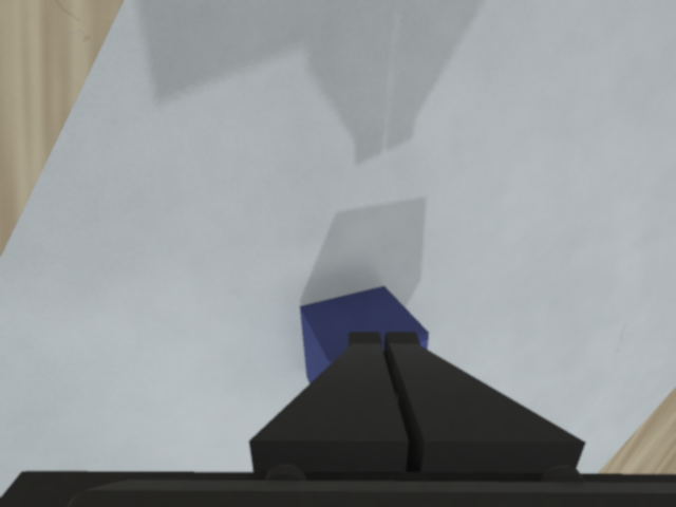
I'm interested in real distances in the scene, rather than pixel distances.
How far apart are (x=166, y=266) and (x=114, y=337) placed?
2.7cm

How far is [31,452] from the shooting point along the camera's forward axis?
0.120 m

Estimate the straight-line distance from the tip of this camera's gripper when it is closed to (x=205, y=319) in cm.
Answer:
5.8

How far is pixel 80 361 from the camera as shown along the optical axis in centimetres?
11.3

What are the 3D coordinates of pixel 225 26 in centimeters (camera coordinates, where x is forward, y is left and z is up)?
(9.2, 2.7, 5.4)

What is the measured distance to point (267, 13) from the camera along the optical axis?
0.094 metres

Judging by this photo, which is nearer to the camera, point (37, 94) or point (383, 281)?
point (37, 94)

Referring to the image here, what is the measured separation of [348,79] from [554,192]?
98 millimetres

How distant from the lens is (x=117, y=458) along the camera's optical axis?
0.132 m

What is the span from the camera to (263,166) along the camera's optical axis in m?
0.109

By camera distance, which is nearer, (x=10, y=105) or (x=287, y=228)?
(x=10, y=105)

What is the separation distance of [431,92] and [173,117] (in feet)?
0.243

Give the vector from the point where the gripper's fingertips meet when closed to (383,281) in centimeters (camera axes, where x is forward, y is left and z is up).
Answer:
(4.5, -0.6, 1.3)

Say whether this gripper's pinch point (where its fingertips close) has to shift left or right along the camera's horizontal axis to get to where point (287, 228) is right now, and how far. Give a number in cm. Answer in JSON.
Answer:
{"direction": "left", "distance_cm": 2.6}

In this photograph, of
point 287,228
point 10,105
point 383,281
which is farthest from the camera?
point 383,281

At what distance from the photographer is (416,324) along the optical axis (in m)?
0.120

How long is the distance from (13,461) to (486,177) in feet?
0.585

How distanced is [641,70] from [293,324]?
15.9 centimetres

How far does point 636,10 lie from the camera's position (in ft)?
0.436

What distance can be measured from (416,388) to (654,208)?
183mm

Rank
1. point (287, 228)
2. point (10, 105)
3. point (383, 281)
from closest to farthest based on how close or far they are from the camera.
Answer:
point (10, 105), point (287, 228), point (383, 281)

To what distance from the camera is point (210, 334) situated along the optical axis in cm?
12.5

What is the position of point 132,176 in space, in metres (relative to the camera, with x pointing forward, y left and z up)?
(0.098, 0.052, 0.019)

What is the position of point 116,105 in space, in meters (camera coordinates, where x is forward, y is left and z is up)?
(0.091, 0.052, 0.035)

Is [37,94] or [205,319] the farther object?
[205,319]

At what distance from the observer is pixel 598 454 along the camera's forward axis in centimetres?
28.0

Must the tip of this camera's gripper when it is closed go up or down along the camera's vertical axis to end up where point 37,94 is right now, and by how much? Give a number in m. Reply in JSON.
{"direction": "up", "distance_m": 0.058}
